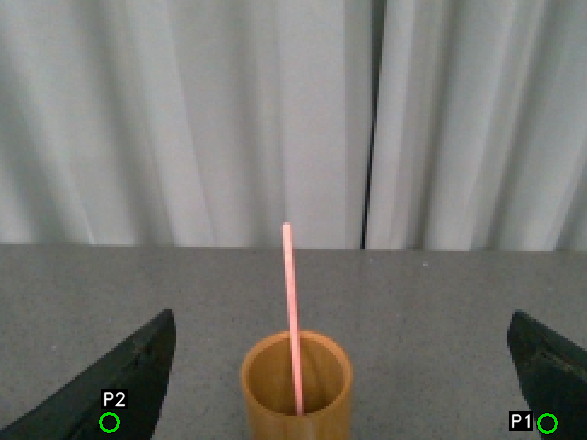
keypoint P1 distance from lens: 8 cm
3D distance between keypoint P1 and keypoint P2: 9 cm
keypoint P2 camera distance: 7 cm
